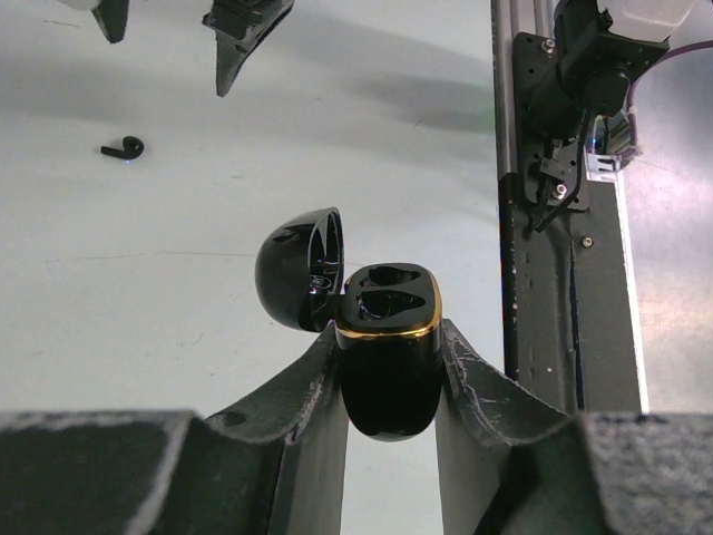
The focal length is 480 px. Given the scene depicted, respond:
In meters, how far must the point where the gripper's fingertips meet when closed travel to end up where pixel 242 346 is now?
0.241

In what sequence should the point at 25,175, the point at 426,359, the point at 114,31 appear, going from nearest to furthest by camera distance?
1. the point at 426,359
2. the point at 114,31
3. the point at 25,175

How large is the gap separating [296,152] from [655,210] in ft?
1.192

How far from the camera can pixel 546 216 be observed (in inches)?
16.88

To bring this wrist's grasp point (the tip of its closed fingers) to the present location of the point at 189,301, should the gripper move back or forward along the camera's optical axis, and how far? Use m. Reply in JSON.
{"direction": "forward", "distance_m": 0.221}

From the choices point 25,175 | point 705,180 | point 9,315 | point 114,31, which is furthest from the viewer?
point 705,180

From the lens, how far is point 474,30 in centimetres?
49.3

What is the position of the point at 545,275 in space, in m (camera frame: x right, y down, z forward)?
(0.172, 0.008, 0.421)

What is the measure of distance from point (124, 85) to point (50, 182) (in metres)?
0.099

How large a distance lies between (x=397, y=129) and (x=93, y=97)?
0.825 ft

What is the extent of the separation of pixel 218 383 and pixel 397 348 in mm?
293

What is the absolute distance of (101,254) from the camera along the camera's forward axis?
1.211ft

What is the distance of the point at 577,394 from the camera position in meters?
0.394

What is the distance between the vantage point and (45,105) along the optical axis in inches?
15.54

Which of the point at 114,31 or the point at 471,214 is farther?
the point at 471,214

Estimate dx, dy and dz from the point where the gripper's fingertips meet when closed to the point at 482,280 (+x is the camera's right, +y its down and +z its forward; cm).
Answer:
(9.9, -0.8, 26.4)

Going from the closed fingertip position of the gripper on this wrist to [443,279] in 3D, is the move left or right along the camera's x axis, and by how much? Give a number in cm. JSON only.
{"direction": "right", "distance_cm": 6.3}

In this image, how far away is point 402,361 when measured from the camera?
0.306 feet

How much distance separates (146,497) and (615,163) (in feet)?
1.749

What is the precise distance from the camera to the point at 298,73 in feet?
1.450

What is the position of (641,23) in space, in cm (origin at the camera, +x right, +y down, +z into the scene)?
(19.6, -16.8, 31.1)

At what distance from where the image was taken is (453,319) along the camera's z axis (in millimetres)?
399

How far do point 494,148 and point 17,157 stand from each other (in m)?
0.394

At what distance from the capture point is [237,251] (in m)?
0.386

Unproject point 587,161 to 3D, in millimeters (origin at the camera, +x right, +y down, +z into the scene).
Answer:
(234, -108, 465)
